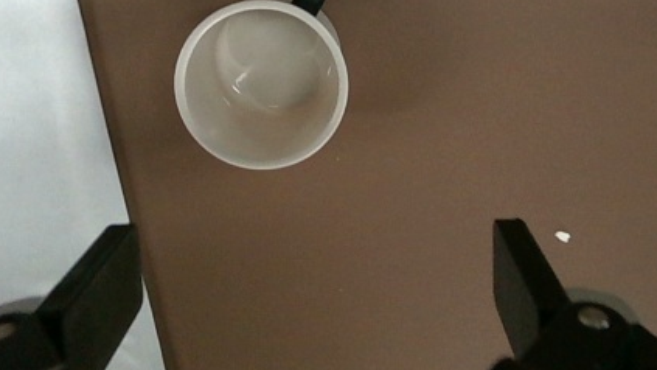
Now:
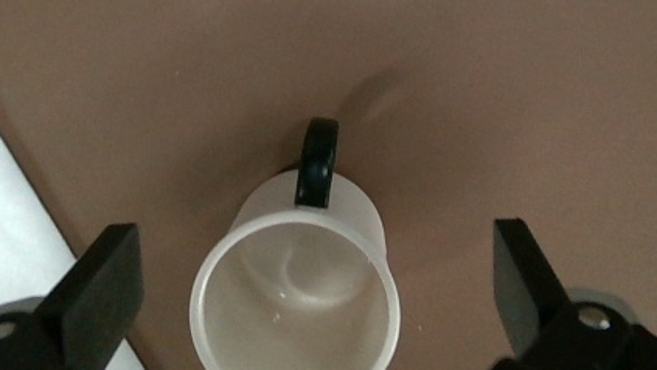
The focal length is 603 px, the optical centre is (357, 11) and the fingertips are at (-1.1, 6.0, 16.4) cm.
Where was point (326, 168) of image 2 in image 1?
out of view
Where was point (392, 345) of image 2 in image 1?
[323, 140]
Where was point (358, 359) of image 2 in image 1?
[292, 142]
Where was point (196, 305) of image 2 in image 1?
[185, 54]
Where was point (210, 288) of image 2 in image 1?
[197, 48]
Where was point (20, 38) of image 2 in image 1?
out of view
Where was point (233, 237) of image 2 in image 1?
[233, 9]
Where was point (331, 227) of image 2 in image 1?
[315, 28]
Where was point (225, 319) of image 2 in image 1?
[197, 80]
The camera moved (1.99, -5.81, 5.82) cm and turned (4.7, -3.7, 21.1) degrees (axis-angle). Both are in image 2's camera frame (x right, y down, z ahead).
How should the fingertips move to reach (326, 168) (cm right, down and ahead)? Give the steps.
Same point in image 1: out of view, so can't triangulate
Depth by eye ≈ 29.1 cm
Right of the camera = (x - centre x) · depth / focal length = (326 - 357) · 29.1 / 603 = -1.5 cm
Down from the camera = (y - centre y) · depth / focal length = (168 - 11) · 29.1 / 603 = 7.6 cm
From the fingertips = (right, down, depth) - fingertips = (-1.5, 7.6, 29.1) - (-1.1, 6.0, 16.4) = (-0.4, 1.6, 12.7) cm
Is that point where the fingertips would close? no
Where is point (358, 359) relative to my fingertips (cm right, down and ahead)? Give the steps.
Same point in image 1: (292, 142)
Lens distortion: small
With the camera's turn undone = (292, 142) rotated by (-4.7, 3.7, -21.1) degrees = (391, 201)
Parallax in y = 201 - 359 = -158 px
Pixels from centre = 201 - 11 = 190 px
Depth = (focal length · move down - pixels from centre · move ahead) / parallax = (603 · (-5.81) - 190 · 5.82) / (-158) = (-3503.43 - 1105.8) / (-158) = -4609.23 / (-158) = 29.2 cm
Right of the camera ≈ 0.0 cm
Down from the camera ≈ 17.0 cm
From the fingertips = (right, down, depth) - fingertips = (0.0, 17.0, 29.2) - (-1.1, 6.0, 16.4) = (1.1, 11.0, 12.8) cm
Is that point where the fingertips would close? no
